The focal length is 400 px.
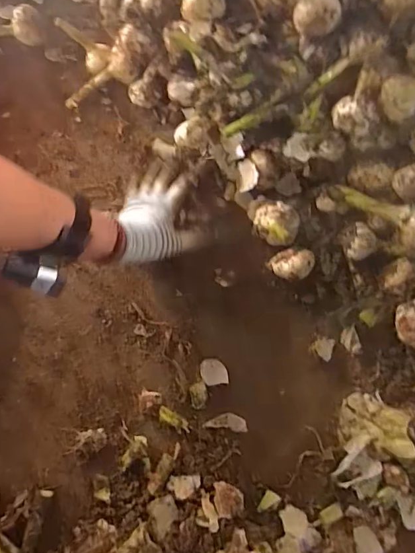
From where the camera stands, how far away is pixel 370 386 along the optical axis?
514 millimetres

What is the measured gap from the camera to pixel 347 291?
538mm

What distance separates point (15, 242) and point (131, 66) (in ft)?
1.13

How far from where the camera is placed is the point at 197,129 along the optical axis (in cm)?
52.5

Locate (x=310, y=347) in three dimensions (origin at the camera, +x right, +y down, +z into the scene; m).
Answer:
(0.122, 0.083, 0.509)

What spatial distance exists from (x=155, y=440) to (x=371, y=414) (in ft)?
0.81

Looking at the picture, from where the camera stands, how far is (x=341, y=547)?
44.3cm

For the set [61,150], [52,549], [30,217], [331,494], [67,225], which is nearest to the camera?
[30,217]

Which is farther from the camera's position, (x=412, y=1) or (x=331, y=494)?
(x=331, y=494)

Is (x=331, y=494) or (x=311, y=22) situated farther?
(x=331, y=494)

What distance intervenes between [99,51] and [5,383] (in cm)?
48.1

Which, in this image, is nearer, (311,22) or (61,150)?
(311,22)

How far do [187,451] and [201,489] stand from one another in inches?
1.56

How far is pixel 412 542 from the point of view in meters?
0.48

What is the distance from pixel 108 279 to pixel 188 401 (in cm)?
17.5

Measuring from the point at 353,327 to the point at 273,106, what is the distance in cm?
29.1

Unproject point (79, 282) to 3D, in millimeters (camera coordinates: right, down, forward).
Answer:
(-164, 6, 502)

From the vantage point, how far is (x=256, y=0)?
44.2 centimetres

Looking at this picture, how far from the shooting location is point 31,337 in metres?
0.48

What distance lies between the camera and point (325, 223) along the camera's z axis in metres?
0.55

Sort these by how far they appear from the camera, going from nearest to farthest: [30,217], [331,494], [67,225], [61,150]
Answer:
[30,217] < [67,225] < [331,494] < [61,150]

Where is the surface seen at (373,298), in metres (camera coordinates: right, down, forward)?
(0.204, 0.025, 0.525)

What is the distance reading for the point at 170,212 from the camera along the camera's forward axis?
48.2 cm
